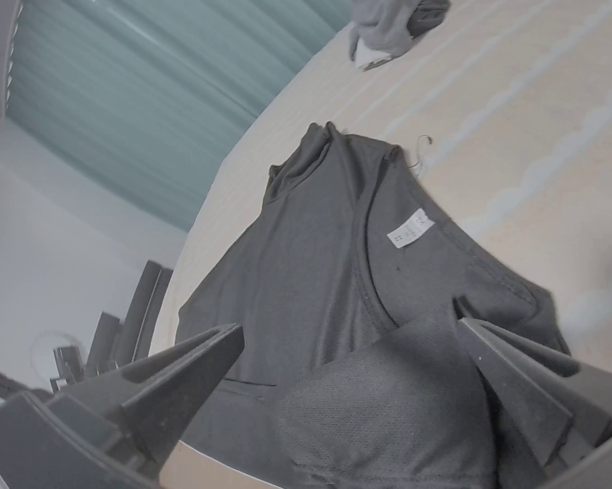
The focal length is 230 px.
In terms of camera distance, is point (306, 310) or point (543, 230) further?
point (306, 310)

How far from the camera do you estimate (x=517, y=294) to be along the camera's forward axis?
0.286 feet

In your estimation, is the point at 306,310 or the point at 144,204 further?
the point at 144,204

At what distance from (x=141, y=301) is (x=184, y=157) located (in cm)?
131.9

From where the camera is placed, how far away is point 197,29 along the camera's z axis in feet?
3.42

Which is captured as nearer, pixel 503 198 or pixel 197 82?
pixel 503 198

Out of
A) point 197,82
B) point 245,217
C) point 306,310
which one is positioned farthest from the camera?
point 197,82

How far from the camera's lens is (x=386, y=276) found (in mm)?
161

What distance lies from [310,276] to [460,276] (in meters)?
0.14

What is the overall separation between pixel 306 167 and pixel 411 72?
201mm

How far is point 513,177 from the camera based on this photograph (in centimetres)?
10.6

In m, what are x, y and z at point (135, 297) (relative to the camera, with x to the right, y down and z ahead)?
(-1.539, 0.511, 1.927)

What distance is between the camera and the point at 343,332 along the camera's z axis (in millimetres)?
168

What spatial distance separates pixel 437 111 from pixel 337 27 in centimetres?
144.4

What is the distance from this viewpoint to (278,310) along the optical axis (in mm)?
246

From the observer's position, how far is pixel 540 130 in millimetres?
94

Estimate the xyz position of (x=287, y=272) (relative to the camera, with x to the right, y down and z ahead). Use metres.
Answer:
(-0.020, 0.031, 0.260)

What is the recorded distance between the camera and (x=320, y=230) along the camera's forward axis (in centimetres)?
24.4

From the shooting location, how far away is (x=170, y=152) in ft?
5.79

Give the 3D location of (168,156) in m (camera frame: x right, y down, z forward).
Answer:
(-1.193, -0.698, 1.792)

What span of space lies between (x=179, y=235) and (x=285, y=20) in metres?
2.34

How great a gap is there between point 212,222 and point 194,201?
170.6cm

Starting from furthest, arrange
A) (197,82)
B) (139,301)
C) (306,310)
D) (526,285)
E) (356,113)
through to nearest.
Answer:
(139,301), (197,82), (356,113), (306,310), (526,285)
